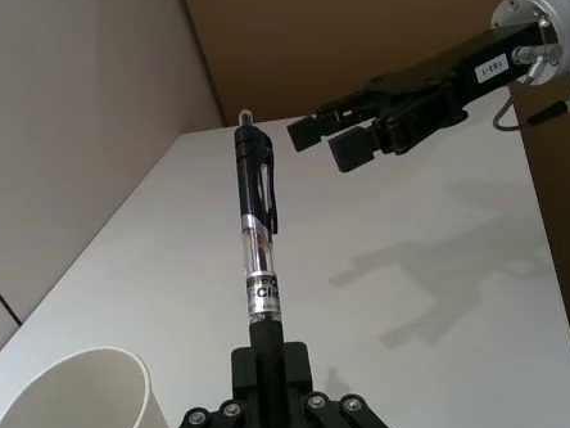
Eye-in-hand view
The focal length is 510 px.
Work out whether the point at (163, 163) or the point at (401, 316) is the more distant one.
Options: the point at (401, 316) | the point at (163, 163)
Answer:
the point at (163, 163)
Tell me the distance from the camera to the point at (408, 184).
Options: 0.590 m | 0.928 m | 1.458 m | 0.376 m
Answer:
0.590 m
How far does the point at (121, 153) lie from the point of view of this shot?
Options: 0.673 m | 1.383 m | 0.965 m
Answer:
0.673 m
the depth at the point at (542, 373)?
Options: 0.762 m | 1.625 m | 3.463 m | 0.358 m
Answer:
0.358 m
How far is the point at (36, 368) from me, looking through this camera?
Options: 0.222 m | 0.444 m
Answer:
0.444 m
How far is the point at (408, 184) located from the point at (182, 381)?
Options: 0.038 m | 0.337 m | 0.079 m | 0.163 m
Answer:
0.337 m
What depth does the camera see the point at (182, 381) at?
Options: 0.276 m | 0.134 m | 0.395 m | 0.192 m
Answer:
0.395 m
